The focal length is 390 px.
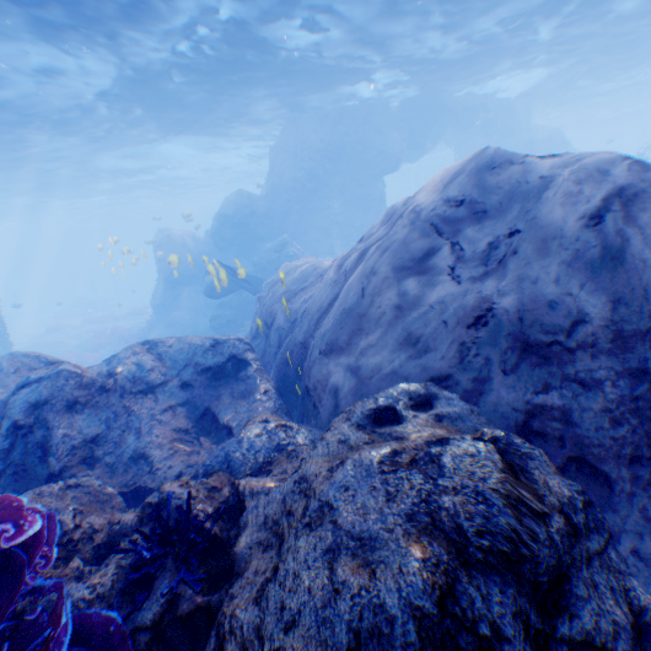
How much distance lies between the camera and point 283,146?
83.6 feet

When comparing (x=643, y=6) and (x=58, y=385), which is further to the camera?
(x=643, y=6)

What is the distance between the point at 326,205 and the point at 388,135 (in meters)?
6.47

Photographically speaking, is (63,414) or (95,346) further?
(95,346)

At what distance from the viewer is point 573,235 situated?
11.7 feet

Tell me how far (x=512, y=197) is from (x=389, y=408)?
3.05 m

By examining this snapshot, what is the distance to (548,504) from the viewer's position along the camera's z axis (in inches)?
79.3

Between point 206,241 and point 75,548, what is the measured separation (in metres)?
27.2

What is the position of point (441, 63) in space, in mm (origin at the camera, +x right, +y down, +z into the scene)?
(6242, -14272, 21156)

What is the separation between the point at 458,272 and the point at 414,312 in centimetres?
65

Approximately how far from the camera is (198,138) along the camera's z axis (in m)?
26.9

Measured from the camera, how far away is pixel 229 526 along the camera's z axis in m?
2.72

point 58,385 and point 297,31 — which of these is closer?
point 58,385

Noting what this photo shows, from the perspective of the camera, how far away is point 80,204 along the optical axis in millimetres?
46034

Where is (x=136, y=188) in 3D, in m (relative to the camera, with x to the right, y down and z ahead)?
(-21.22, -15.39, 42.04)

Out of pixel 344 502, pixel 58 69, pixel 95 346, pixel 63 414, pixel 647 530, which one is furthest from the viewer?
pixel 95 346

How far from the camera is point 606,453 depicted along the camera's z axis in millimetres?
3144

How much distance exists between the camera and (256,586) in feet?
6.61

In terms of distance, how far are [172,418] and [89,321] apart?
117ft

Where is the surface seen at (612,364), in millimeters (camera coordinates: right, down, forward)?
(2151, 283, 3141)

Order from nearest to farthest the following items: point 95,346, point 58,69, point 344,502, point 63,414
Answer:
point 344,502 < point 63,414 < point 58,69 < point 95,346

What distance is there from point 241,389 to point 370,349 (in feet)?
8.35

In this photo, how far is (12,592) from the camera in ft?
6.62
